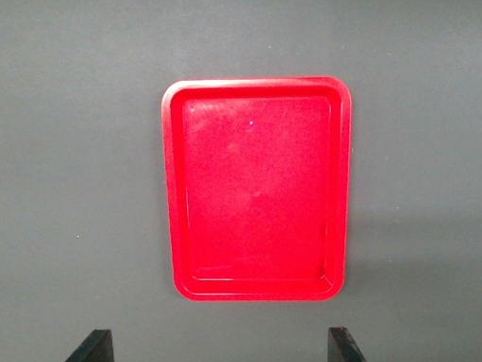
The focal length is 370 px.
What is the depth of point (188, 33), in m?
0.52
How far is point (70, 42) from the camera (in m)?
0.53
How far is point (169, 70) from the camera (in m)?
0.53
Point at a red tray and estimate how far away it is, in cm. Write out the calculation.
Pixel: (257, 147)
Edge pixels: (256, 79), (256, 299)
Size in the image = 299 - 79 = 220 px
Actual size ≈ 33.1 cm
Distance from the camera = focal length * actual size / size in the image = 370 * 33.1 / 220 = 55.7 cm
